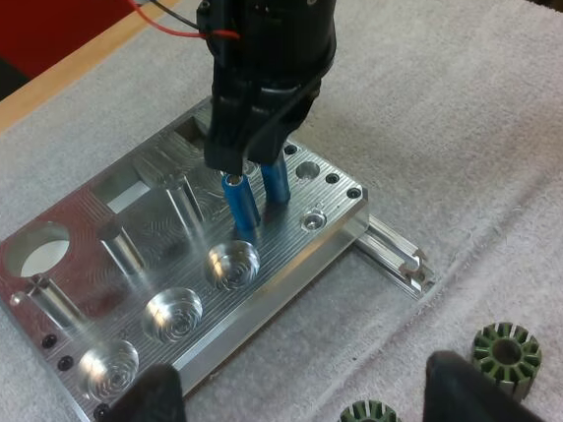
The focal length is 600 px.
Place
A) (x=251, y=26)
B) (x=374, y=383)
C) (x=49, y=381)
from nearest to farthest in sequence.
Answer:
1. (x=251, y=26)
2. (x=374, y=383)
3. (x=49, y=381)

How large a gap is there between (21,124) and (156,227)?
10.90 inches

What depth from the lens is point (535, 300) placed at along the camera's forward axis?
1.370 ft

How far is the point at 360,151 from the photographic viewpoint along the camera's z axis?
1.729ft

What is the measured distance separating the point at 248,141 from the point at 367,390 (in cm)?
19.9

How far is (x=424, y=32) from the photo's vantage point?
0.61 metres

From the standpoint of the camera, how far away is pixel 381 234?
0.45 m

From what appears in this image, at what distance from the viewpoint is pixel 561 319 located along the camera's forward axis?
0.41 m

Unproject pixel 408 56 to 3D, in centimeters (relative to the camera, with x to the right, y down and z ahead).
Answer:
(12.5, -15.2, 59.3)

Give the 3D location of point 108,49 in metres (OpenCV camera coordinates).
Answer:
(-0.196, -0.183, 0.685)

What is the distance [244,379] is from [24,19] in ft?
2.51

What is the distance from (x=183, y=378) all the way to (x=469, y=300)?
0.670ft

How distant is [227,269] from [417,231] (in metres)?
0.16

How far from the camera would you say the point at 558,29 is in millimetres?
582

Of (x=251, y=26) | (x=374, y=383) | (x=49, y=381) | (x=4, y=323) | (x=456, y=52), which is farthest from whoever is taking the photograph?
(x=456, y=52)

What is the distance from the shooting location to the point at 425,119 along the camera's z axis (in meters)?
0.54

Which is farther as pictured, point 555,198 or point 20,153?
point 20,153

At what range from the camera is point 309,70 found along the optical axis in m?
0.30

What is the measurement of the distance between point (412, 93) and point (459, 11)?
0.426 feet

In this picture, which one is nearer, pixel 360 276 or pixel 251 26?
pixel 251 26

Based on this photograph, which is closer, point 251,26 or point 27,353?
point 251,26

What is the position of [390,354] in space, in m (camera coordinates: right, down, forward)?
(0.074, 0.098, 0.410)

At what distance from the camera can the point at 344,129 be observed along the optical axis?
0.55 metres
